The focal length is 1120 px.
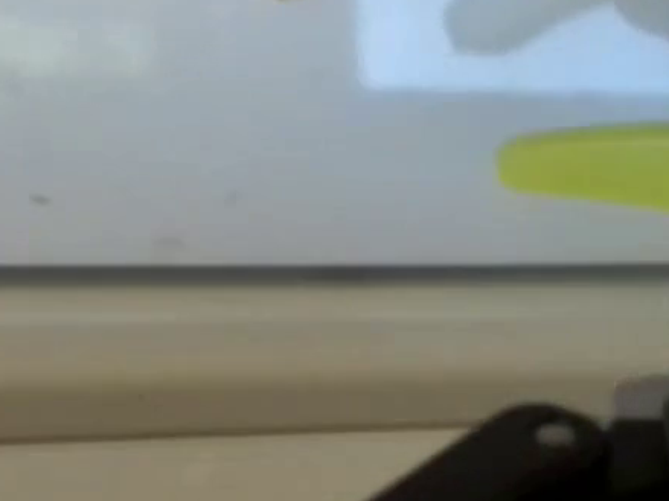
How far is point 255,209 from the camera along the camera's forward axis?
0.723 ft

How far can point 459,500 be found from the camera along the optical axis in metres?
0.11

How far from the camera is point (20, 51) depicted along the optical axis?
197 mm

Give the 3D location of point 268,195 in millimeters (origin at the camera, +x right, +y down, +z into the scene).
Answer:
(-12, -10, 219)

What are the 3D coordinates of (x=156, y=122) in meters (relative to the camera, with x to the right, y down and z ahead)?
(-0.030, -0.023, 0.207)

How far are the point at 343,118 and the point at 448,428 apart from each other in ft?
0.29

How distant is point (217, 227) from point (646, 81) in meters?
0.09

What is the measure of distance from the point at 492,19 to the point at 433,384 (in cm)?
9.1

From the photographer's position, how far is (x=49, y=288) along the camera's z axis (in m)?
0.23

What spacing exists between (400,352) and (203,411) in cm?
4.4

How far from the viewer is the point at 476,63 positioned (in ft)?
0.66

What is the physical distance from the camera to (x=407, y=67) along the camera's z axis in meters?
0.20

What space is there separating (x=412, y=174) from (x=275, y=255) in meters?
0.03

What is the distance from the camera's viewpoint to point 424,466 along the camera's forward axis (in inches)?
4.59

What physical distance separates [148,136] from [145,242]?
0.082ft

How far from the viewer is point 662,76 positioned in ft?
0.67

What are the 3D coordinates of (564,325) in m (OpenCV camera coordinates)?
(0.051, 0.017, 0.242)

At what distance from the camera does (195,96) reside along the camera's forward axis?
203 mm
